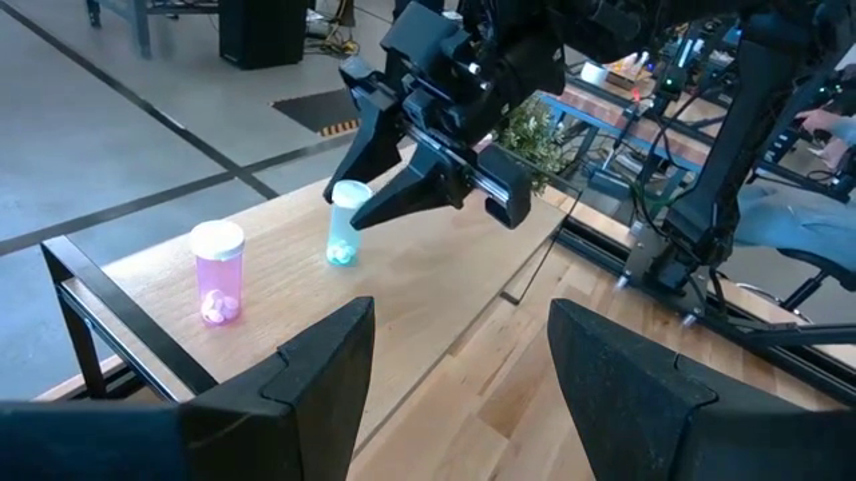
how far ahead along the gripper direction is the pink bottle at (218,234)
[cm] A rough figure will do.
Still 12 centimeters.
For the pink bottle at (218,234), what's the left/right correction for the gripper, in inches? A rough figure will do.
Probably 5 inches left.
